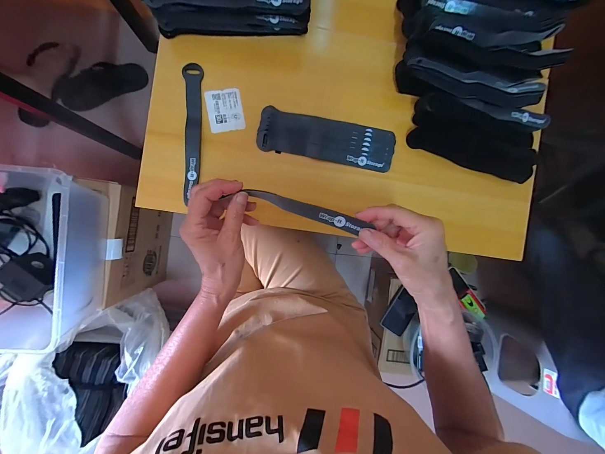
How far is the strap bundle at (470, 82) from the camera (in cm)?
36.6
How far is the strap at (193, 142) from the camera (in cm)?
35.3
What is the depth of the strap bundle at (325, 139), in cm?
37.3
